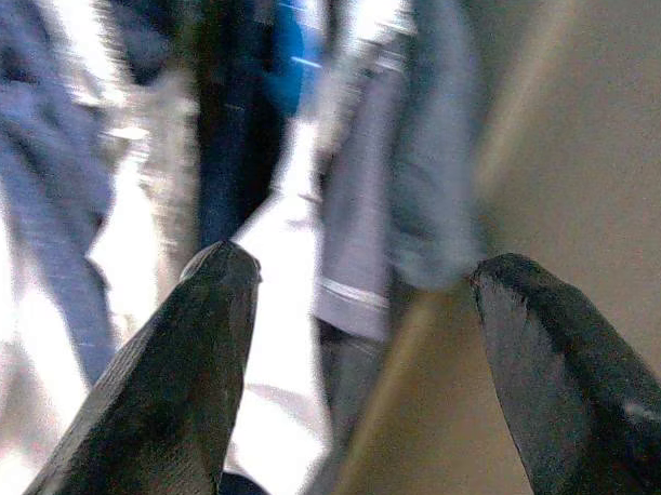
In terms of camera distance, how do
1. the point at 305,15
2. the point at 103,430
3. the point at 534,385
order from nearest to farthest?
the point at 103,430 → the point at 534,385 → the point at 305,15

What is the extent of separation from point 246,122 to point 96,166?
79mm

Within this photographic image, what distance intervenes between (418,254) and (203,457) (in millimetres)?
175

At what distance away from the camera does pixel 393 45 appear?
204 mm

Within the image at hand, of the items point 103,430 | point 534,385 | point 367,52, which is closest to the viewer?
point 103,430

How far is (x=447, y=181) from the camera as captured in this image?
0.713 ft

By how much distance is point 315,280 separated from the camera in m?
0.206

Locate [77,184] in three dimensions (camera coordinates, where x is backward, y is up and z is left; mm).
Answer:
(-219, 32, 127)

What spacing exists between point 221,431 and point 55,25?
19.2 centimetres

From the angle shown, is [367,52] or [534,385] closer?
[534,385]

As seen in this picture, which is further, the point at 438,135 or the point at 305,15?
the point at 438,135

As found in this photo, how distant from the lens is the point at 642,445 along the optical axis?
55 mm

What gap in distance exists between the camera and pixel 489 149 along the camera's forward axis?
0.229 m

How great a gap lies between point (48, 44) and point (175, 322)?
0.592 ft

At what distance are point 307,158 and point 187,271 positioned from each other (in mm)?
110

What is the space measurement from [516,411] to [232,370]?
0.178ft

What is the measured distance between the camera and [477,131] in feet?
0.729

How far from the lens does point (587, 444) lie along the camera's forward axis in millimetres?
61

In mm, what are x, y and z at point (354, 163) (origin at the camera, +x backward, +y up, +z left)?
(-202, 39, -11)

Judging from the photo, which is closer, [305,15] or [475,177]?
[305,15]

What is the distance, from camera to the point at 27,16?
17.9 centimetres

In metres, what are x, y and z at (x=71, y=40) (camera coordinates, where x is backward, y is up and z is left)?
(-0.188, 0.090, 0.112)

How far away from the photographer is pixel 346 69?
200mm
